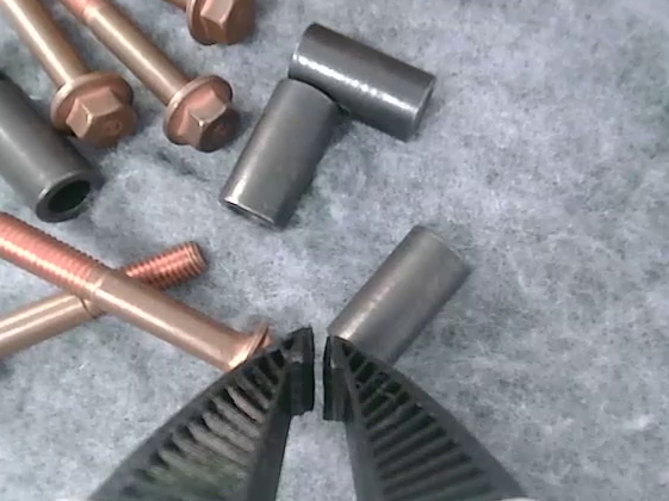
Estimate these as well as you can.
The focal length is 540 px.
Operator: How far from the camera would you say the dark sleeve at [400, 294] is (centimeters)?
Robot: 13.3 cm.
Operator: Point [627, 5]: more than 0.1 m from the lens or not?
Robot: Yes.
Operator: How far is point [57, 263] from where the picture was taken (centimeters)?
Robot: 13.0 cm.
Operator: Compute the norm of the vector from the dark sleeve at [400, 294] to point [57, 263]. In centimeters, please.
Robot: 8.2 cm.
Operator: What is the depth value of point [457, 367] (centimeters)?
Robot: 14.1 cm.
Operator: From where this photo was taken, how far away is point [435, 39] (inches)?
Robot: 5.8 in.
